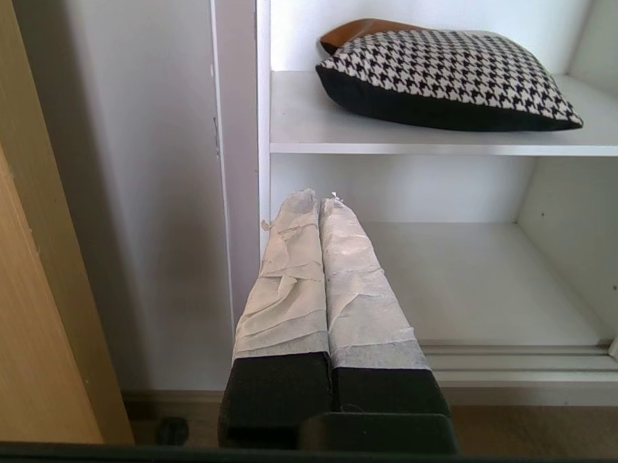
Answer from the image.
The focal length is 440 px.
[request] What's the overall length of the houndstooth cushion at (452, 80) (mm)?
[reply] 383 mm
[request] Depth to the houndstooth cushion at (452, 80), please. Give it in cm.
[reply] 70.0 cm
